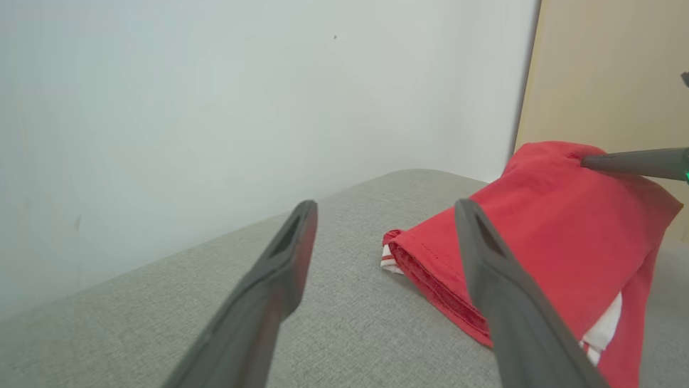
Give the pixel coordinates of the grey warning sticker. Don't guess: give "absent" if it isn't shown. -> absent
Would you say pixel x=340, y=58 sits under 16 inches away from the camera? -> no
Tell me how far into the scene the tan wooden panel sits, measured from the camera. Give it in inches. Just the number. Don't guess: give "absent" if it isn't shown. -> 32.1
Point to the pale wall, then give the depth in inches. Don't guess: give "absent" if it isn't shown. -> x=210, y=72, 18.1 inches
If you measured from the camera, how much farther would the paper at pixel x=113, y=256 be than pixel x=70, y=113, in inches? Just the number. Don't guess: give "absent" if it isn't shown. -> absent
